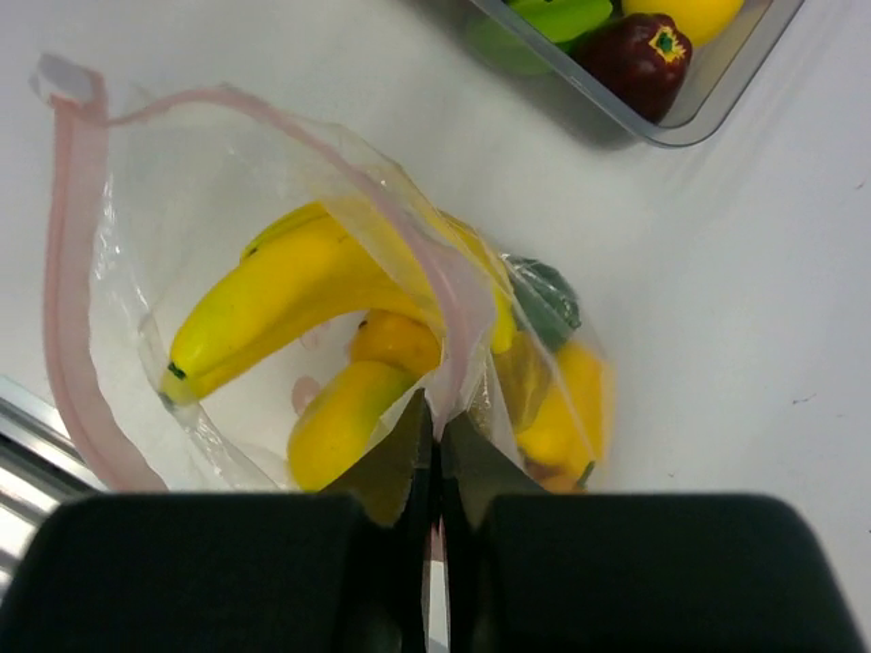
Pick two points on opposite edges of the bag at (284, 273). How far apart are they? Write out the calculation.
Actual span ~ 32.8 cm
Opposite edges: (46, 273), (555, 273)
Span in pixels = 555 - 46 = 509 px
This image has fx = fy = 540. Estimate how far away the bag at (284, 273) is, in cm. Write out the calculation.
Depth = focal length * actual span / span in pixels = 540 * 32.8 / 509 = 34.8 cm
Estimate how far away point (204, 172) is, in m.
0.354
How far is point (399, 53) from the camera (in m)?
0.373
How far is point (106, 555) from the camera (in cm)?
3.1
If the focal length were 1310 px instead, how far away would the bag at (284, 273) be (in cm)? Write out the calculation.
Depth = focal length * actual span / span in pixels = 1310 * 32.8 / 509 = 84.4 cm
